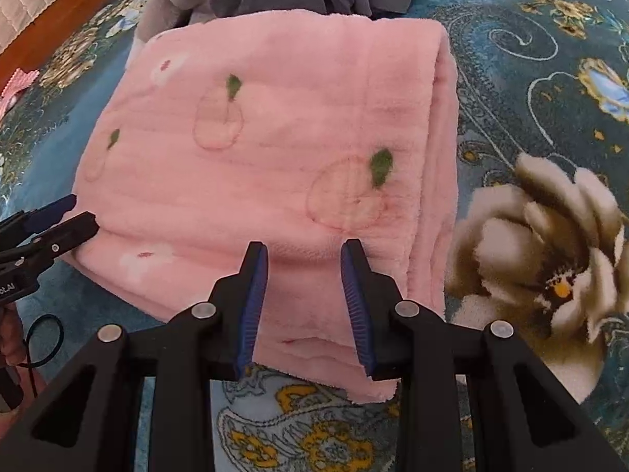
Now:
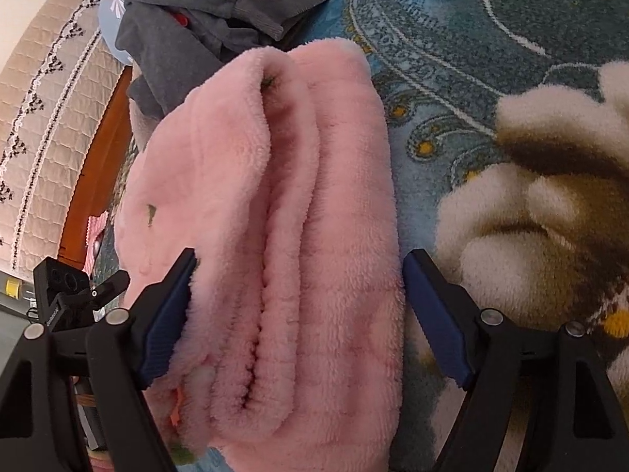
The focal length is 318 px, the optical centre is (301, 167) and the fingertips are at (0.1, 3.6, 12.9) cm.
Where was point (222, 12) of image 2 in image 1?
out of view
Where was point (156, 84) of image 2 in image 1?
out of view
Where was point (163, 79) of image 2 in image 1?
out of view
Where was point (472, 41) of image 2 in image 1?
[513, 113]
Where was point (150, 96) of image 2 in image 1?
out of view
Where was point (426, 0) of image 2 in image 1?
[490, 69]
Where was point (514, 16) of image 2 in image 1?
[542, 114]
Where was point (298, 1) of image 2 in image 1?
[388, 2]
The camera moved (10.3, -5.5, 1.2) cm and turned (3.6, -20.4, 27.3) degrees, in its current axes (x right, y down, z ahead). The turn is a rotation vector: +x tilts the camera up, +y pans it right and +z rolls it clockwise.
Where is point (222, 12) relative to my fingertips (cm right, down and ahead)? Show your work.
In image 1: out of view, so can't triangulate
Depth ~ 22.7 cm
Right of the camera ~ -6.3 cm
Down from the camera ~ -12.5 cm
From the fingertips = (right, down, depth) - fingertips = (-6.3, -12.5, 22.7) - (0.1, 3.6, 12.9) = (-6.4, -16.1, 9.8) cm
Between the fingers? no
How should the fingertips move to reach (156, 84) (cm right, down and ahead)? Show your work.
In image 1: out of view, so can't triangulate
Depth ~ 24.3 cm
Right of the camera ~ -12.3 cm
Down from the camera ~ -7.0 cm
From the fingertips = (right, down, depth) - fingertips = (-12.3, -7.0, 24.3) - (0.1, 3.6, 12.9) = (-12.4, -10.6, 11.4) cm
Between the fingers? no
